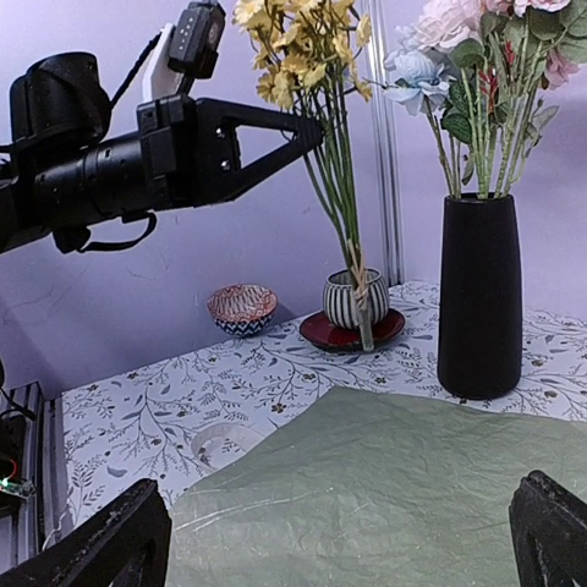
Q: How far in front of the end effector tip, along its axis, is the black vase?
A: The fingertips would come level with the black vase after a forward move of 28.5 cm.
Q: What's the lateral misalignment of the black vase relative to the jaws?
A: Relative to the jaws, the side-to-side position of the black vase is 14.5 cm to the right.
